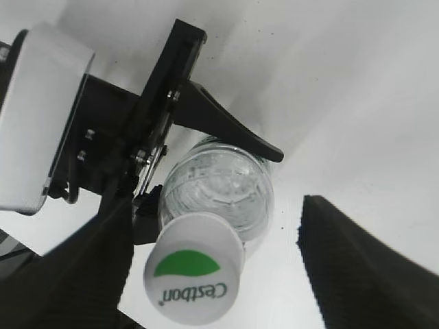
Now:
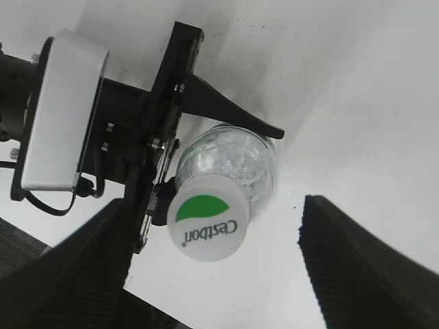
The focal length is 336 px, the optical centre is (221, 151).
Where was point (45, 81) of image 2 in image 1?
[12, 85]
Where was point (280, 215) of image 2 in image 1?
[267, 234]
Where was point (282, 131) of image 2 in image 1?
[282, 155]
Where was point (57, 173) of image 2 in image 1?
[19, 192]
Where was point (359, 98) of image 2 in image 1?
[365, 121]
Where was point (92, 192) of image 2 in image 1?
[65, 195]
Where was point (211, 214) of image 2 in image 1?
[197, 274]
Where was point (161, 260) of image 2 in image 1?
[136, 268]
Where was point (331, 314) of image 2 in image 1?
on the gripper
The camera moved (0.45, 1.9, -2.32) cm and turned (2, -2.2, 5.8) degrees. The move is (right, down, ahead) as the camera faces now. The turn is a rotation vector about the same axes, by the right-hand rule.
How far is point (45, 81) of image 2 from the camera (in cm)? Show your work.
In image 1: (12, 85)
Lens distortion: small
Corrected for the turn = (12, 85) rotated by (-2, 2.2, -5.8) degrees = (26, 119)
Parallax in y = 119 - 81 = 38 px
Pixels from centre = 119 - 151 = -32 px
Depth = (focal length * move down - pixels from centre * move ahead) / parallax = (336 * 1.9 - (-32) * (-2.32)) / 38 = (638.4 - 74.24) / 38 = 564.16 / 38 = 14.8 cm
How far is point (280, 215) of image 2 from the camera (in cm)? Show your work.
In image 1: (267, 234)
Lens distortion: small
Corrected for the turn = (267, 234) rotated by (-2, 2.2, -5.8) degrees = (290, 241)
Parallax in y = 241 - 215 = 26 px
Pixels from centre = 241 - 151 = 90 px
Depth = (focal length * move down - pixels from centre * move ahead) / parallax = (336 * 1.9 - 90 * (-2.32)) / 26 = (638.4 - (-208.8)) / 26 = 847.2 / 26 = 32.6 cm
